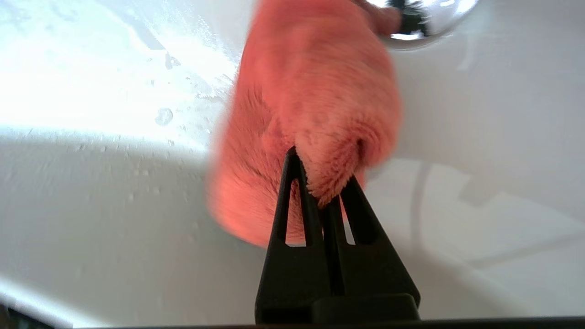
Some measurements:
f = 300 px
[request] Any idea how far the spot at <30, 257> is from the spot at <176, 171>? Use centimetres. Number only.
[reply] 9.5
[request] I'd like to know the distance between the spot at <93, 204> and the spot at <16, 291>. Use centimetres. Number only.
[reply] 6.0
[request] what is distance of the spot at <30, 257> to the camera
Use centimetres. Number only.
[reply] 16.9
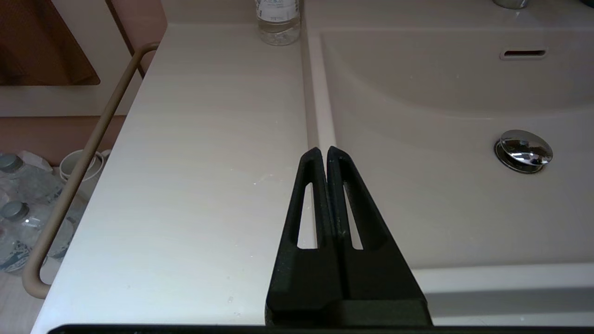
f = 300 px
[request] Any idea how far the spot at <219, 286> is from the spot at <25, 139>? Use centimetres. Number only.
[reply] 90.0
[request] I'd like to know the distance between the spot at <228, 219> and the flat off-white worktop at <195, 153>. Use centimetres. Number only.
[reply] 9.4
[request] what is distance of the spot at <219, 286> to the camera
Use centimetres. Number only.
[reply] 24.0
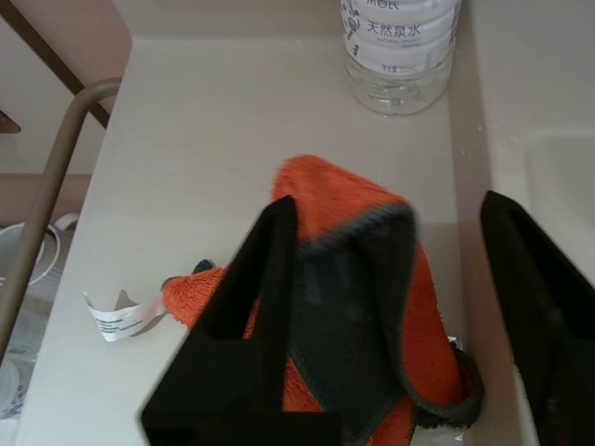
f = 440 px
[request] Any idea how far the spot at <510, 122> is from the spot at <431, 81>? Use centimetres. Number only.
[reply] 6.9
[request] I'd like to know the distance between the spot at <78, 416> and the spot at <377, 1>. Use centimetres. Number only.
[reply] 24.6
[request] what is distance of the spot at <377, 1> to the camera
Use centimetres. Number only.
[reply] 20.5
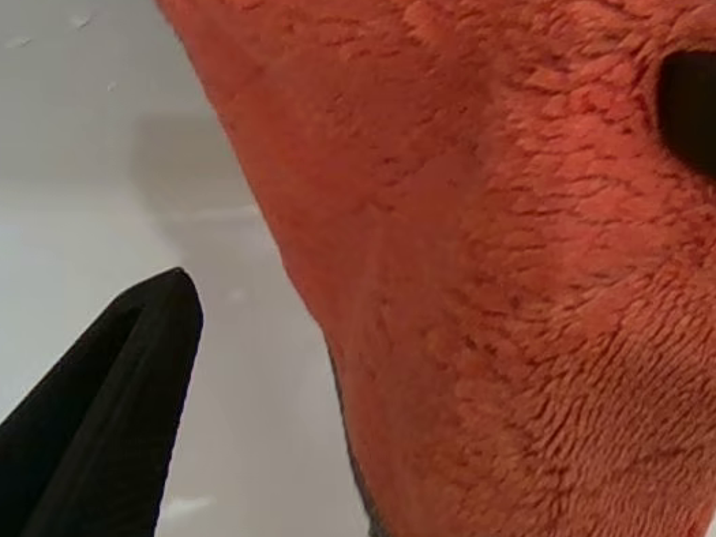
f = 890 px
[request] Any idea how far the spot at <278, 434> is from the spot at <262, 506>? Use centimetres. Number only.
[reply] 2.3
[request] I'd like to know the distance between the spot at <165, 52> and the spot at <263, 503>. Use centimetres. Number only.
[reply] 14.0
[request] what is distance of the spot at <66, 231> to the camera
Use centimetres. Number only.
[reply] 27.9
